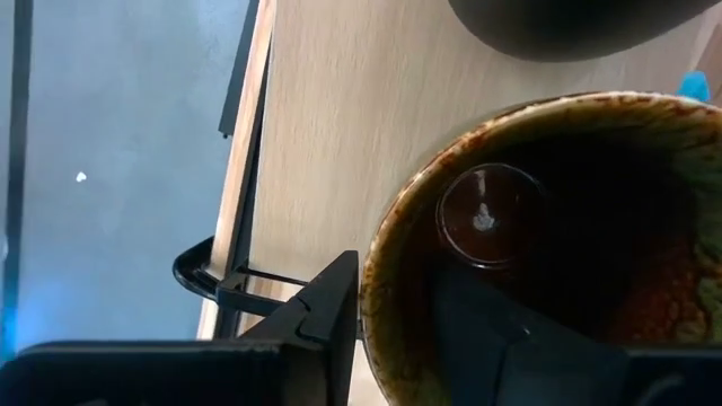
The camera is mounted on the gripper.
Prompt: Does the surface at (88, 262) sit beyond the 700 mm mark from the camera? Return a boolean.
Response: True

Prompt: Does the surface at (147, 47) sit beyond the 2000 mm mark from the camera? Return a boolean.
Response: False

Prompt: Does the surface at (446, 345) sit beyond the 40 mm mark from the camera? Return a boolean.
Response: True

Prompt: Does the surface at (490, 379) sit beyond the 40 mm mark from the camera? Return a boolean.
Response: True

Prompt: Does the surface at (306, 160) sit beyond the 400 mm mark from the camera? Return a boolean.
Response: False

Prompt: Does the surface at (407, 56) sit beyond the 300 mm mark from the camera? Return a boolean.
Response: False

